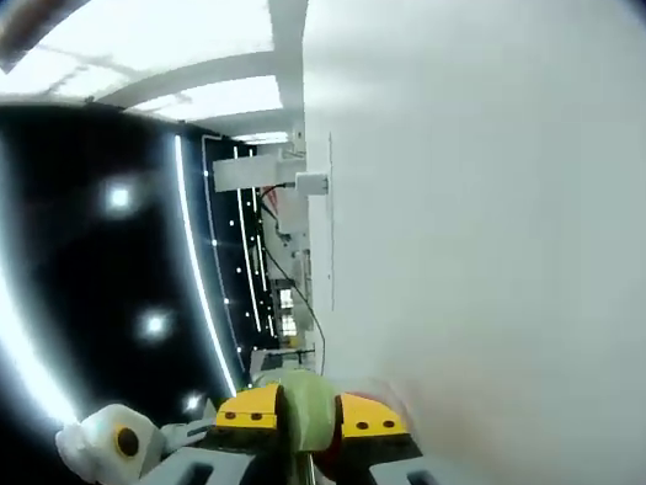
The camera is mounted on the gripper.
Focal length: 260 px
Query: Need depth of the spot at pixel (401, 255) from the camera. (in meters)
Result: 0.142 m
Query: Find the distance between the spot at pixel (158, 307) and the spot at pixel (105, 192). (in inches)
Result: 64.8 in
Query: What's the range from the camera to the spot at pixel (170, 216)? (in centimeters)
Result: 332.5 cm
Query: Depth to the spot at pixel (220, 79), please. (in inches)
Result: 80.7 in
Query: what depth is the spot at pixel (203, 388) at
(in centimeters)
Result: 338.4 cm
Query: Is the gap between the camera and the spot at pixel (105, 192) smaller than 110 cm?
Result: No
